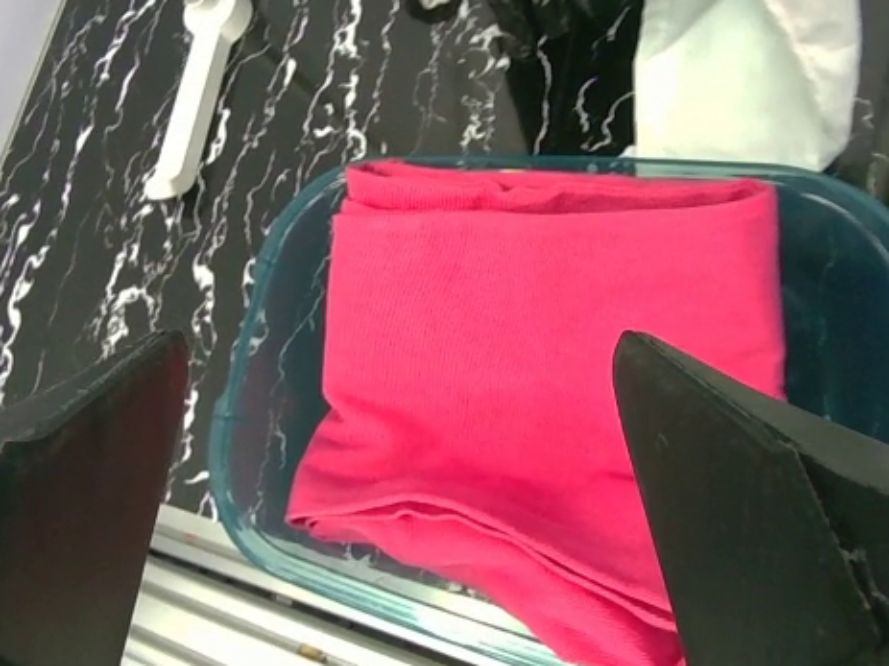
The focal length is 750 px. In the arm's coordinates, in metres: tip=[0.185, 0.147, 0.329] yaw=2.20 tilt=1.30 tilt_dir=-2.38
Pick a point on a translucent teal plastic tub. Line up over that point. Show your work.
Translucent teal plastic tub: at (863, 292)
Going straight down, the gripper lands at: (664, 487)
Offset right in the picture ~ 0.112 m
Offset up in the picture ~ 0.082 m
Picture right, in the arm's axes = (cos(yaw), sin(yaw)) = (cos(2.20), sin(2.20)) = (-0.589, 0.808)
Picture up, in the arm's axes = (-sin(yaw), cos(yaw)) = (-0.808, -0.589)
Move = offset right * picture right + offset up * picture up = 0.112 * (-0.589, 0.808) + 0.082 * (-0.808, -0.589) = (-0.132, 0.042) m
Goal = tip + move = (0.185, 0.147) + (-0.132, 0.042) = (0.053, 0.189) m
Length of the move = sqrt((-0.132)**2 + 0.042**2) = 0.139 m
Lined up to begin with (within 0.02 m)? 0.139 >= 0.02, so no
